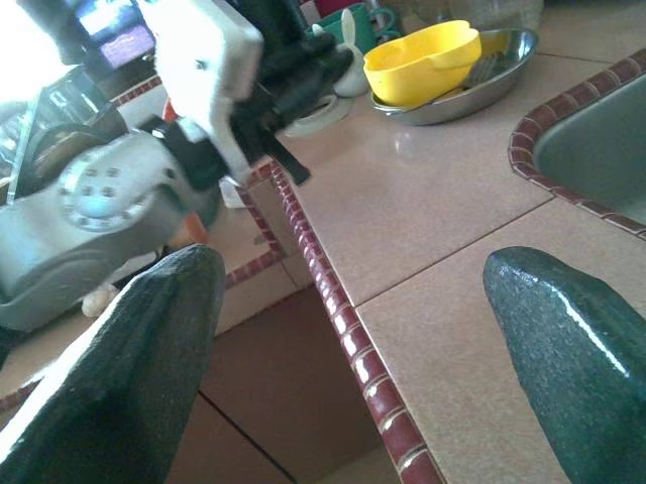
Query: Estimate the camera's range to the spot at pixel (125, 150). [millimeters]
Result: 212 millimeters.
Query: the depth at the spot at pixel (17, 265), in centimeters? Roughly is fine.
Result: 20 centimeters.
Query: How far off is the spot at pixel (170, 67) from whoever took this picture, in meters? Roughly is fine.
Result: 0.20 meters.
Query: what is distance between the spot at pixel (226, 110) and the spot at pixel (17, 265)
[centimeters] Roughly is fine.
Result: 13 centimeters.
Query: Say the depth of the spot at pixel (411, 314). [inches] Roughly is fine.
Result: 9 inches.
